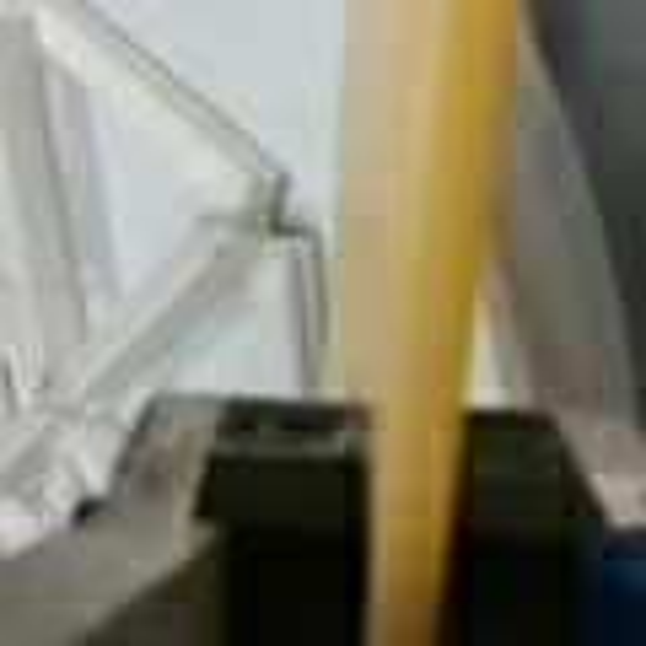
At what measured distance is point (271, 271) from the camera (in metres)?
0.142

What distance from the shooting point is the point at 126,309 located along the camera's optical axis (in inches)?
6.43

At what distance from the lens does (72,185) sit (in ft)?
0.632

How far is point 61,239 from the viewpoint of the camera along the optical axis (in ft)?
0.635

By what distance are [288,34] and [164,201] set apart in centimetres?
5.4

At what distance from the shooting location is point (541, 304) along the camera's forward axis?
0.106 metres

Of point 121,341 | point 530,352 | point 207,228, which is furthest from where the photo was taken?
point 121,341

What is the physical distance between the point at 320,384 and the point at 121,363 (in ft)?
0.172

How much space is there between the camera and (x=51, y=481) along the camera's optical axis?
257 mm

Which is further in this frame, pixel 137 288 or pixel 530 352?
pixel 137 288

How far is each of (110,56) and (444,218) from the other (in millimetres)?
141

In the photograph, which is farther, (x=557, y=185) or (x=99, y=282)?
(x=99, y=282)

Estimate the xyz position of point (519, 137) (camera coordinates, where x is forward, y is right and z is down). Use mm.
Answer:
(107, 22, -28)

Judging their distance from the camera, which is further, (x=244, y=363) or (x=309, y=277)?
(x=244, y=363)

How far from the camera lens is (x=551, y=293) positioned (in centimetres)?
10.6

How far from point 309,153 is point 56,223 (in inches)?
3.23

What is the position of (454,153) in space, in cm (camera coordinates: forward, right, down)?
(4.2, 0.5, -1.0)

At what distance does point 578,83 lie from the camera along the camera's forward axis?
182mm

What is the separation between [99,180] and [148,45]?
3.8cm

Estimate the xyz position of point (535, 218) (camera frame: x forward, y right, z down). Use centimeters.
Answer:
(10.7, 2.4, -1.7)

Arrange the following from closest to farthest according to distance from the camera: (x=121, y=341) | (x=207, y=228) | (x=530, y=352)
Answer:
(x=530, y=352)
(x=207, y=228)
(x=121, y=341)

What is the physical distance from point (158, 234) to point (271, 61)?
2.12 inches

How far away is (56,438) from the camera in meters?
0.203
